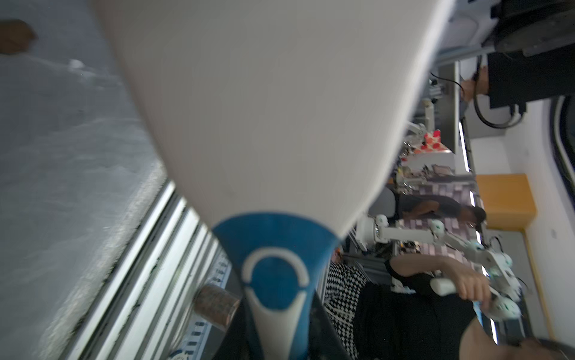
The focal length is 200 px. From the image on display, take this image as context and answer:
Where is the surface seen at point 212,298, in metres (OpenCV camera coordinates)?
(-0.092, 0.153, 0.270)

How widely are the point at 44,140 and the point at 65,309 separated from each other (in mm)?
140

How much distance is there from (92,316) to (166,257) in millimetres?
77

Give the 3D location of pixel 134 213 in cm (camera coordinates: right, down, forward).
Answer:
(-16.2, 3.7, 22.3)

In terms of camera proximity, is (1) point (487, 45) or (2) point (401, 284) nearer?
(1) point (487, 45)

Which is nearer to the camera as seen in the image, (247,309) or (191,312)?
(247,309)

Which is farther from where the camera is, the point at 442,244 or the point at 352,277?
the point at 352,277

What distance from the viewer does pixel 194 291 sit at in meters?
0.277

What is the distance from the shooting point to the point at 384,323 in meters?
0.751

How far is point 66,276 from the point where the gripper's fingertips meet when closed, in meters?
0.211

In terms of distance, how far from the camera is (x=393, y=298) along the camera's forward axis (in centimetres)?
78.6

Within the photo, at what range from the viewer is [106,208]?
20.2 cm

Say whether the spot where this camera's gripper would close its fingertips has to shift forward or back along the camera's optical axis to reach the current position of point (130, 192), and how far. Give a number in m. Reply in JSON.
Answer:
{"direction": "forward", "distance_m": 0.125}

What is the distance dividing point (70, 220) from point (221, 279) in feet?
0.651

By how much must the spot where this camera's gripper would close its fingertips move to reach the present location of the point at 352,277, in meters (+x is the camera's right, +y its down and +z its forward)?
(0.313, 0.362, 0.783)

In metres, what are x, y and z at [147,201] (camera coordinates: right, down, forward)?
(-0.155, 0.027, 0.234)

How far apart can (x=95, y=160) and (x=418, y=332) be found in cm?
96.4

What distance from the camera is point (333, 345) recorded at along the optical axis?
63 millimetres

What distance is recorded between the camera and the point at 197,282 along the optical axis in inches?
11.07

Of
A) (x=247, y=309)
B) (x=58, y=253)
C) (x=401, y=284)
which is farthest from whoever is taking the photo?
(x=401, y=284)

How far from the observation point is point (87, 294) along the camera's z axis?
0.623 feet

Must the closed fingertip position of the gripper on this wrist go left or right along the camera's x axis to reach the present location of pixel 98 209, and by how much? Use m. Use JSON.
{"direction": "left", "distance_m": 0.179}

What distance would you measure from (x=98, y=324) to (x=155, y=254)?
0.236 ft

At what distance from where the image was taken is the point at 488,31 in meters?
0.230

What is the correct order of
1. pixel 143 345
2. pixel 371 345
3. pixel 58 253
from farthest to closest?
pixel 371 345 > pixel 143 345 > pixel 58 253

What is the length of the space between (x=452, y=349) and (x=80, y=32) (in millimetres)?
1076

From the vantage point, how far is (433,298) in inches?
28.19
